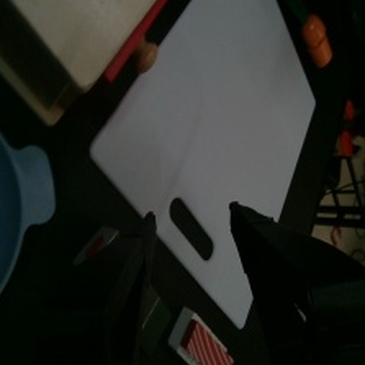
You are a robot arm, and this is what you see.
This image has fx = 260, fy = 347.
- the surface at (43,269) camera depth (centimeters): 24
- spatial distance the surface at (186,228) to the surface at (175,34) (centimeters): 18
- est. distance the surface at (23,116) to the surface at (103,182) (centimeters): 8
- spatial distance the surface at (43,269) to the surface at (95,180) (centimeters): 8
